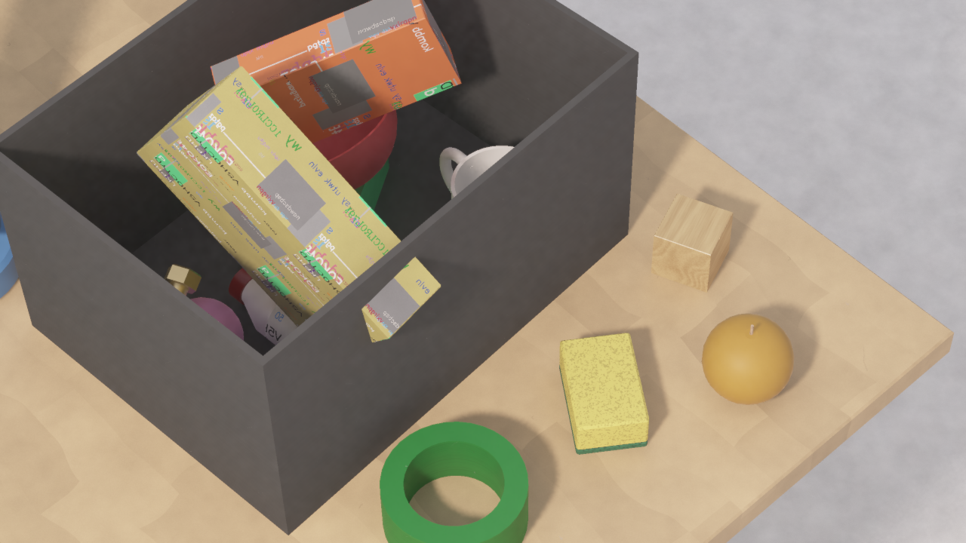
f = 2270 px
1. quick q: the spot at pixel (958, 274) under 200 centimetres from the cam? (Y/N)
N
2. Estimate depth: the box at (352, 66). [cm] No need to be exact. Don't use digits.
One hundred seventy-five centimetres
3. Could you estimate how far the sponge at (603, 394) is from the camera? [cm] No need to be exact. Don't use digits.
One hundred seventy-six centimetres
